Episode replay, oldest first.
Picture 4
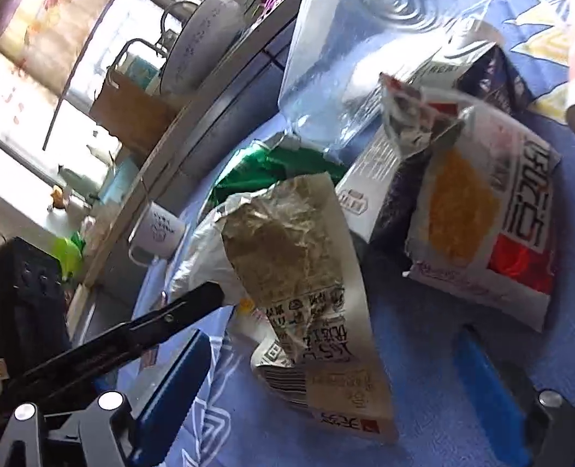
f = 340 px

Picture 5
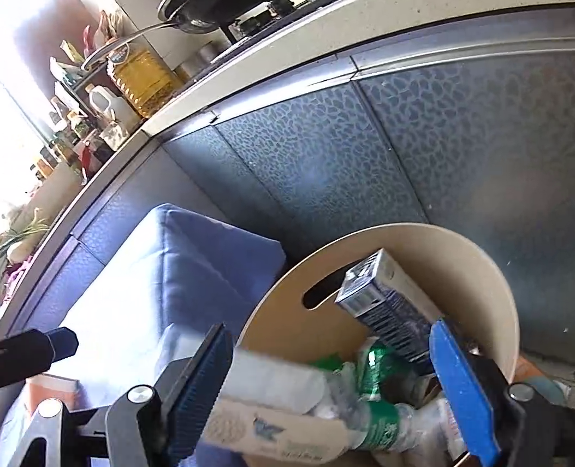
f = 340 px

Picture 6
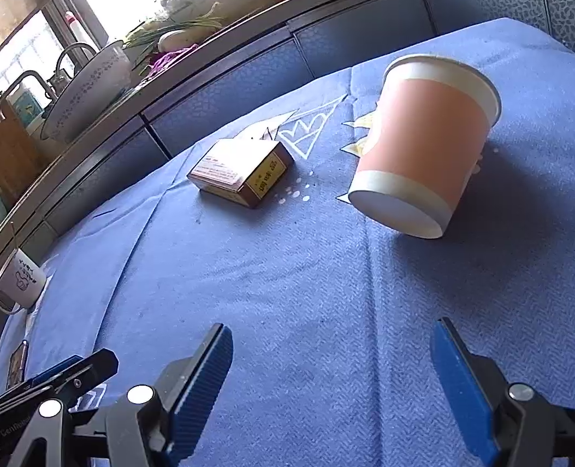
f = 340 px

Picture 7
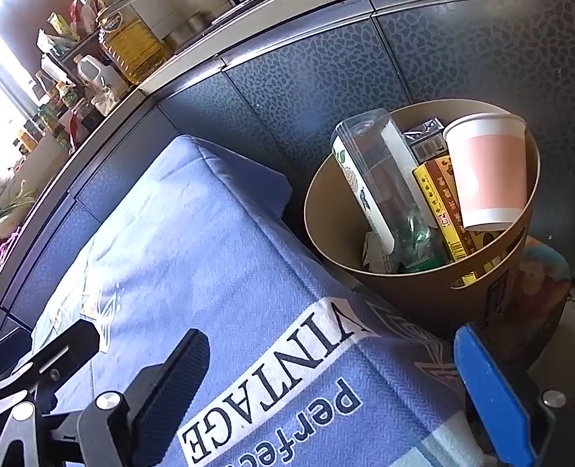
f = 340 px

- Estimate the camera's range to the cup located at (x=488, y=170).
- 0.7 feet
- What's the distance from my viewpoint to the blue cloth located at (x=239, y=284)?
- 0.8 feet
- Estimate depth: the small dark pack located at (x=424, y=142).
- 1.0 feet
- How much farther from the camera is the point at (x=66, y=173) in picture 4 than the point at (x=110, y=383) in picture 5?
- 4.0 feet
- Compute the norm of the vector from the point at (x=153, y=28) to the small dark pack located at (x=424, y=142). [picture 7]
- 4.1 feet
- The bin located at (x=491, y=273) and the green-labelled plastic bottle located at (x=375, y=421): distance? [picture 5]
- 0.4 feet
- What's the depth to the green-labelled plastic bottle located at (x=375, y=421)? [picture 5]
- 0.6 feet
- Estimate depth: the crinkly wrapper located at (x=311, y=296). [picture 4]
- 0.4 feet
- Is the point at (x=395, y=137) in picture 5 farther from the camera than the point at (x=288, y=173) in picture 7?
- no
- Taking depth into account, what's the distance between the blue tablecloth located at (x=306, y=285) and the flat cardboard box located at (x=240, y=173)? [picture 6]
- 0.4 feet
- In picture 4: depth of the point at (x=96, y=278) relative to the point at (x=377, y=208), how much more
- 3.6 feet
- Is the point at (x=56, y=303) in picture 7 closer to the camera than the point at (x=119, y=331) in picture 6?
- no
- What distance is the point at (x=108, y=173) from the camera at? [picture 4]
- 4.7 feet
